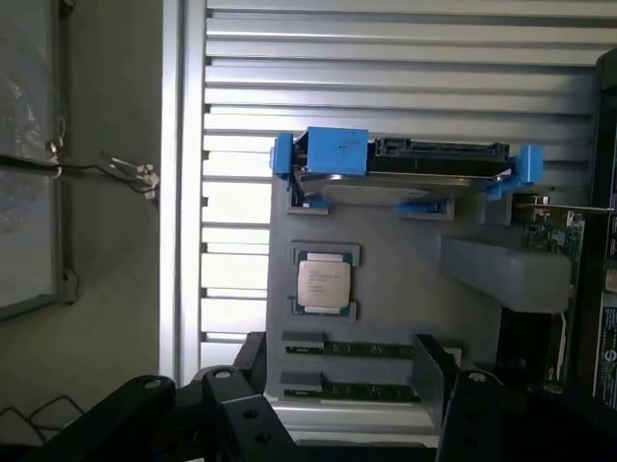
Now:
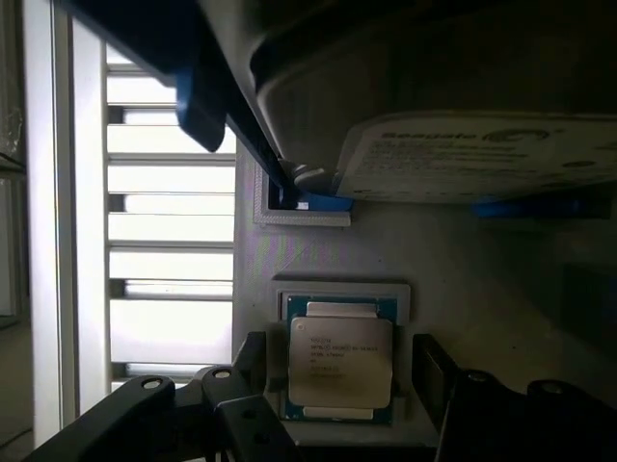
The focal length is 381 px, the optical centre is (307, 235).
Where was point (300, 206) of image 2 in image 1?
[304, 205]
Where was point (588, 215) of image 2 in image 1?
[439, 211]
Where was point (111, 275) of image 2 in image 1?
[202, 241]
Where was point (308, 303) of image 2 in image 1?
[308, 254]
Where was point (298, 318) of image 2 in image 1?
[303, 261]
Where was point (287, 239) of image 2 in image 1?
[298, 221]
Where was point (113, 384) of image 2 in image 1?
[202, 300]
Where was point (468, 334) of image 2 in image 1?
[390, 272]
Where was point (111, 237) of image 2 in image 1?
[203, 220]
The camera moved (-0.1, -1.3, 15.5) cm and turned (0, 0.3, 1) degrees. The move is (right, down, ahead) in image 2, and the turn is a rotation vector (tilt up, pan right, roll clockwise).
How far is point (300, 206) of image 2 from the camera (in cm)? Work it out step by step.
Match in image 1: (304, 205)
Lens distortion: small
With the camera's turn undone = (304, 205) rotated by (0, -0.3, -1) degrees = (301, 205)
Disparity in x = 301 − 300 = 1 px, too small to triangulate
Depth by eye ≈ 14.6 cm
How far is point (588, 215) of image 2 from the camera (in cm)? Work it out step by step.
Match in image 1: (439, 211)
Lens distortion: small
With the camera's turn undone = (439, 211) rotated by (0, -0.3, -1) degrees = (436, 209)
Disparity in x = 436 − 588 = -152 px
Pixels from centre = 436 − 307 = 129 px
Depth = (focal length × move right − pixels from centre × move ahead) / disparity = (381 × (-0.1) − 129 × 15.5) / (-152) = (-38.1 − 1999.5) / (-152) = -2037.6 / (-152) = 13.4 cm
